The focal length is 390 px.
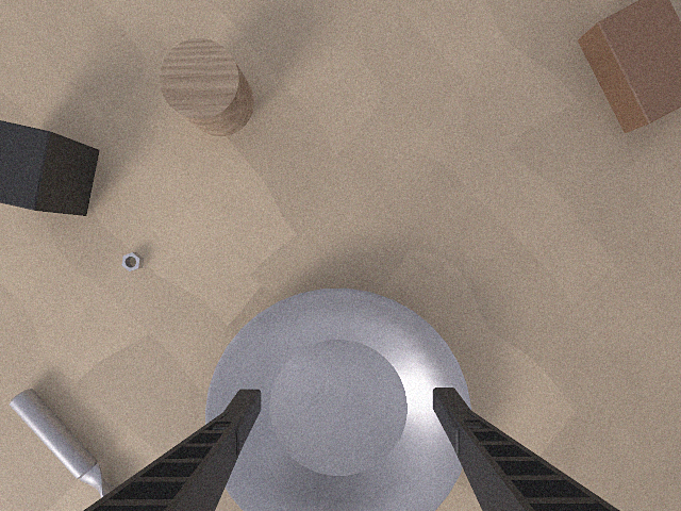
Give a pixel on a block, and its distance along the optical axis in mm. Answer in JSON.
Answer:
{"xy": [637, 61], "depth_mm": 203}

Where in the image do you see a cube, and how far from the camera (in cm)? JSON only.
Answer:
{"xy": [45, 170], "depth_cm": 19.1}

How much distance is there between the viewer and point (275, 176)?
0.227 meters

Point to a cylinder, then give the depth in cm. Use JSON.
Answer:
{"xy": [206, 86], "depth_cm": 19.4}

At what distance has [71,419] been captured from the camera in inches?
9.16

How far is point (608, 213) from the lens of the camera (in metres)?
0.225

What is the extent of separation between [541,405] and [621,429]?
0.161ft

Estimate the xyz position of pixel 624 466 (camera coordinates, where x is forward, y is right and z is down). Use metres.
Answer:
(0.229, 0.165, 0.123)

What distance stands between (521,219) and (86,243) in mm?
252

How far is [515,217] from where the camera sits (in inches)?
8.87

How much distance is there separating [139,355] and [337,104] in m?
0.186

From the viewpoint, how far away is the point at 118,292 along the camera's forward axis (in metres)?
0.230

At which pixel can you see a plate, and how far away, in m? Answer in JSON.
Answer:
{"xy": [339, 406], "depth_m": 0.226}

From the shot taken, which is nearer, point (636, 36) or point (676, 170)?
point (636, 36)

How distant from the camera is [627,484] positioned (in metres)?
0.229

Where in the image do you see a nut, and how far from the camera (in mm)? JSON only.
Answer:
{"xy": [128, 263], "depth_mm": 227}

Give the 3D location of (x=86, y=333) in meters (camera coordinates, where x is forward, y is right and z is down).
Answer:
(0.231, -0.149, 0.046)

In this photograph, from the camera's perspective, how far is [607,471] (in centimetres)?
22.9

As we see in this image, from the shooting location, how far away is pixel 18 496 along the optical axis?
9.24 inches

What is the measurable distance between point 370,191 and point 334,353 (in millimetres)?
96
